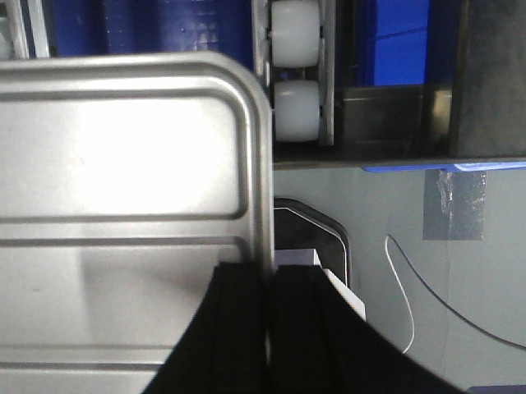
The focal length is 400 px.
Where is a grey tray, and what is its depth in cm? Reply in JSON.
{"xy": [136, 174], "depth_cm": 10.6}
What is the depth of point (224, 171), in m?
0.104
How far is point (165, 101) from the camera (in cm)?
11.3
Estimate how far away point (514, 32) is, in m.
0.183
